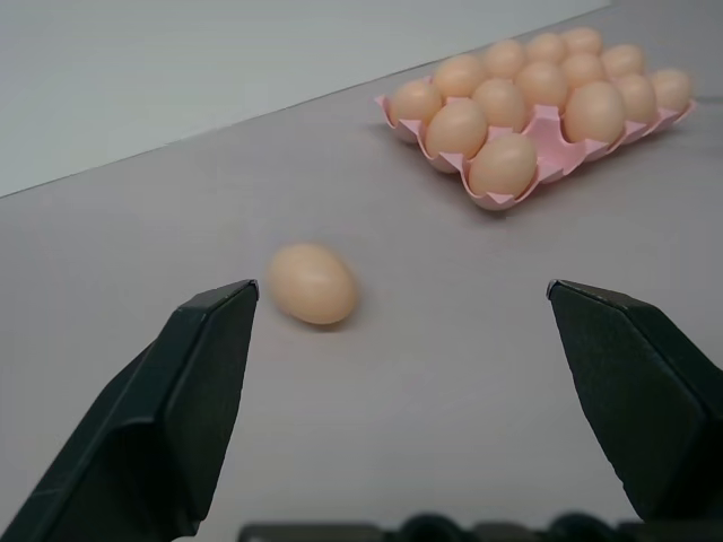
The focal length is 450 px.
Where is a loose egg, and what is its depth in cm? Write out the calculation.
Location: (314, 282)
Edges: (269, 284), (357, 284)
Apparent size = 357 - 269 = 88 px
Real size ≈ 4.3 cm
Depth = focal length × real size / apparent size = 450 × 4.3 / 88 = 22.0 cm
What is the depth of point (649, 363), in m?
0.068
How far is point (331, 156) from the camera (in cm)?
31.5
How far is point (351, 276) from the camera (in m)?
0.225
